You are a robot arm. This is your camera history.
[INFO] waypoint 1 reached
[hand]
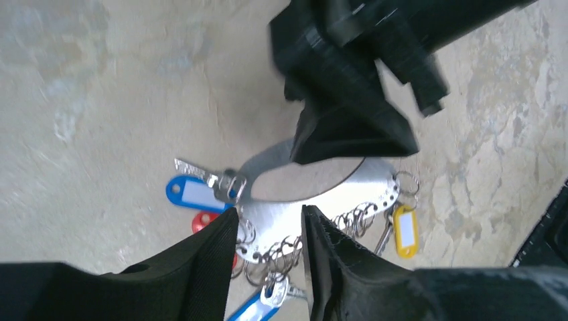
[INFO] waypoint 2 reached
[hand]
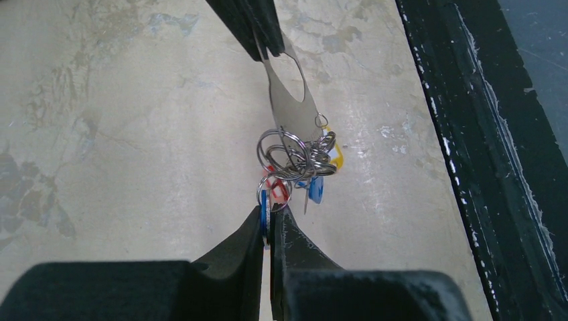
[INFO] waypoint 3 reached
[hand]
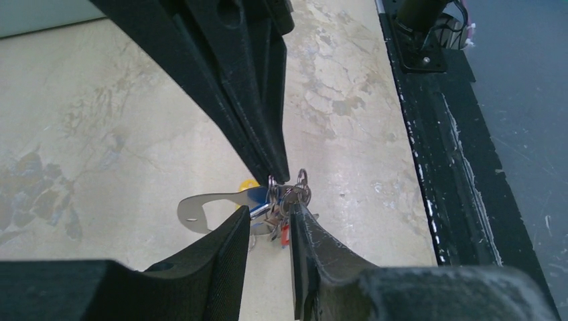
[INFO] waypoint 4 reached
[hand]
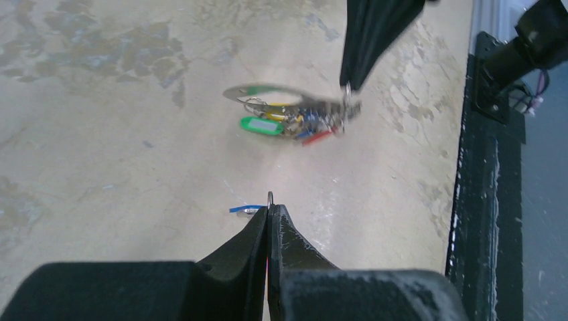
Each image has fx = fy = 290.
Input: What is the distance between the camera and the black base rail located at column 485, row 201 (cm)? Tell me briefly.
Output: Roughly 40.6 cm from the viewpoint.
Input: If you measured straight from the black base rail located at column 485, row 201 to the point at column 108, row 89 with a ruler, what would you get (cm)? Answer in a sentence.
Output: It's about 49.7 cm.
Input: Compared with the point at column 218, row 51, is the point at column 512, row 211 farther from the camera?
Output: Yes.
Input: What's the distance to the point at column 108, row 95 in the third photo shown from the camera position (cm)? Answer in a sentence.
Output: It's roughly 34.8 cm from the lens.
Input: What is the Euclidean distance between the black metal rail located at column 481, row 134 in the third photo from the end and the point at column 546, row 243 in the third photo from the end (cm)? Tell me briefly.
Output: Roughly 11.5 cm in a straight line.
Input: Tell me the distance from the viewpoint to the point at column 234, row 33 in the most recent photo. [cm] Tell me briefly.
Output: 36.9 cm.
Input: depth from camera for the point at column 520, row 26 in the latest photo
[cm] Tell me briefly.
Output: Maybe 43.2 cm.
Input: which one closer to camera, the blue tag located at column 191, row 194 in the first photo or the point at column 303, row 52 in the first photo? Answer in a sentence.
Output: The point at column 303, row 52 in the first photo is closest.
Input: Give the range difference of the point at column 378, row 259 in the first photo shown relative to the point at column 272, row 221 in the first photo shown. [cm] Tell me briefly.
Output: About -13.9 cm.
